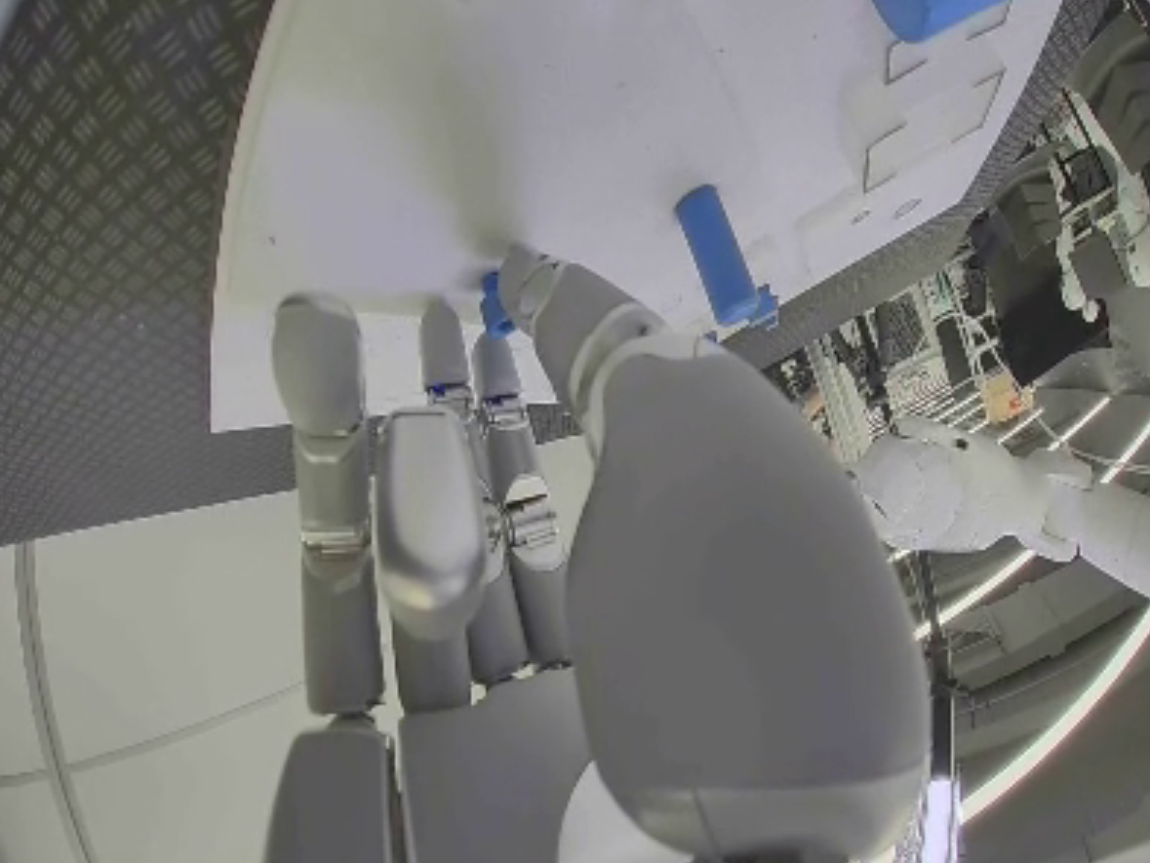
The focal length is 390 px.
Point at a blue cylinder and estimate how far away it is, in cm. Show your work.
Location: (718, 258)
Opposite edges: (691, 194), (743, 321)
Apparent span = sqrt((743 - 691)**2 + (321 - 194)**2) = 137 px
Physical span ~ 4.0 cm
Distance = focal length * physical span / apparent span = 390 * 4.0 / 137 = 11.4 cm
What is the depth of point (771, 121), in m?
0.112
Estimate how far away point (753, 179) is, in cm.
14.1
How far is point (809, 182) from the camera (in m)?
0.154
